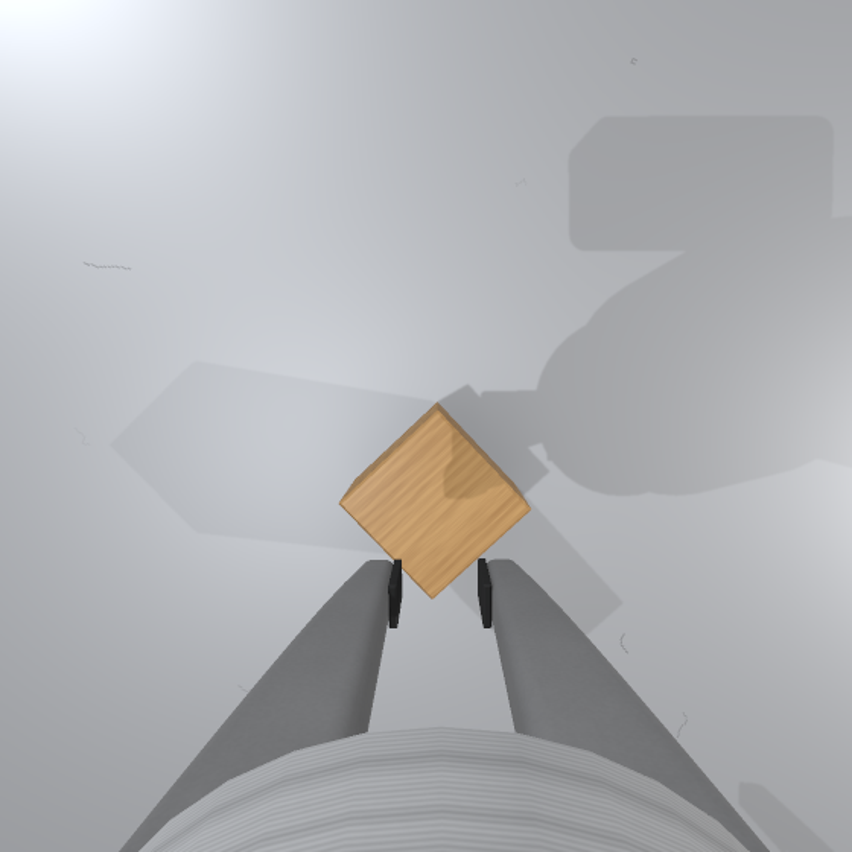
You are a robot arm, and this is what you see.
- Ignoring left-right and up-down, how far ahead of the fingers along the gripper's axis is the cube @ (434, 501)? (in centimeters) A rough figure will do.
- About 7 centimeters.
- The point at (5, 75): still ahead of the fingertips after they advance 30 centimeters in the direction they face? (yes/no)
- No.
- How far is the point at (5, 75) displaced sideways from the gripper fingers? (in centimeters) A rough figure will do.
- 19 centimeters to the left.
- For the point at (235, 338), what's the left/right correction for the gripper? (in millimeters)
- 90 millimeters to the left.
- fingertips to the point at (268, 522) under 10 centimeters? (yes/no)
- No.
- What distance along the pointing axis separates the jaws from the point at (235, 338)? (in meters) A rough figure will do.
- About 0.13 meters.
